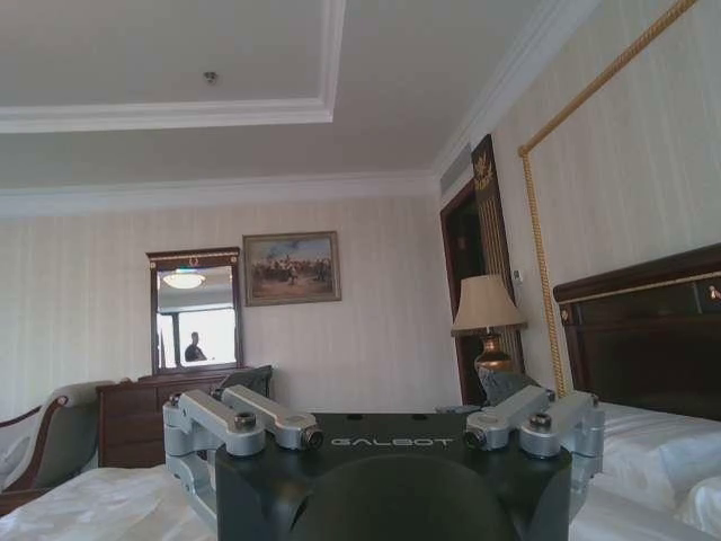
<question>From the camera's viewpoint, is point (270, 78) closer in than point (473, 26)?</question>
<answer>no</answer>
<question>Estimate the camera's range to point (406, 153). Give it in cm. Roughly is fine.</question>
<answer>359 cm</answer>
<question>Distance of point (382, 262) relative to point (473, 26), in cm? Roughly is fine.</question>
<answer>203 cm</answer>
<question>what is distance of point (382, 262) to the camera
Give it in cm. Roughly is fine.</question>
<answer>382 cm</answer>
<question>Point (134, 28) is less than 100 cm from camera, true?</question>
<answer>no</answer>
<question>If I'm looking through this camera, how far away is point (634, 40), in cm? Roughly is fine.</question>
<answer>160 cm</answer>
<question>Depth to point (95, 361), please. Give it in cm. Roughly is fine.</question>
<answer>344 cm</answer>
